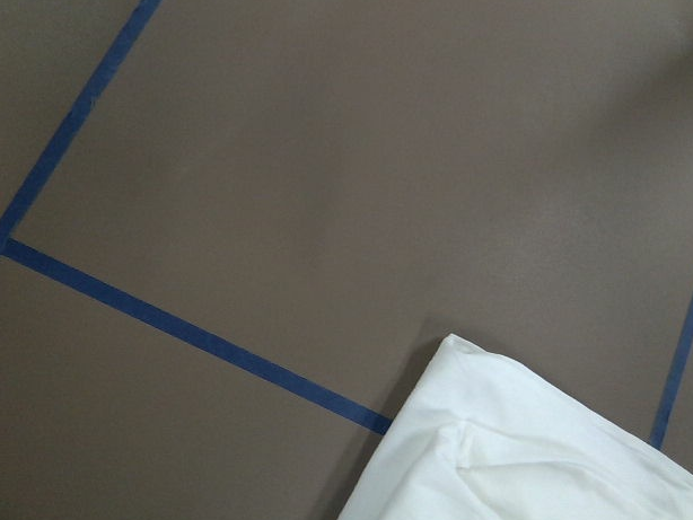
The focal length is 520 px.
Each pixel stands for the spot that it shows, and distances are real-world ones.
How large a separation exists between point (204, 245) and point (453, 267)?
148mm

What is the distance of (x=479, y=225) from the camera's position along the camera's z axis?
0.329 meters

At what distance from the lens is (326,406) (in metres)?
0.293

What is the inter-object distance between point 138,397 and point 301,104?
191 mm

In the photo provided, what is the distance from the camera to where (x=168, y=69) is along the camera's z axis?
1.008 feet

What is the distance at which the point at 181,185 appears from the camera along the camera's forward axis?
0.979 feet

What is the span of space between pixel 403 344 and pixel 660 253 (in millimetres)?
189

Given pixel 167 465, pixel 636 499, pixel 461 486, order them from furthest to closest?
pixel 636 499
pixel 461 486
pixel 167 465

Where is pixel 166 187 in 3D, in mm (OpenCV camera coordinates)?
(-102, -41, 297)

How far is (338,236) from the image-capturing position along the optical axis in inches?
12.24

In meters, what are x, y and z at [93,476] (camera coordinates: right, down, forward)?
(-0.130, 0.111, 0.266)

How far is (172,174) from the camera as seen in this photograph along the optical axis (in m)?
0.298

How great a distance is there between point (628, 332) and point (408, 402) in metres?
0.155

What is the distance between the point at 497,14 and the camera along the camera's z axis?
355 millimetres

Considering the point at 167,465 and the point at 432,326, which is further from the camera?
the point at 432,326

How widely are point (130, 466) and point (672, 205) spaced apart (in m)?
0.374

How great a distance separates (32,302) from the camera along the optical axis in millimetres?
273

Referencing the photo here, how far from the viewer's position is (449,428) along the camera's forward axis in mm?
299

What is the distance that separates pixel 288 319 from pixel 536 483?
17.4 cm

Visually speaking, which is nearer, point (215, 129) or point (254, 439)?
point (254, 439)

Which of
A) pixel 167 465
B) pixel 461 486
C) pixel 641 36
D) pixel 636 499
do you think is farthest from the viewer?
pixel 641 36

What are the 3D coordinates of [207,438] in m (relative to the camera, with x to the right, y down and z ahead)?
(-0.074, 0.095, 0.279)

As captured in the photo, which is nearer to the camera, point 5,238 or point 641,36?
point 5,238
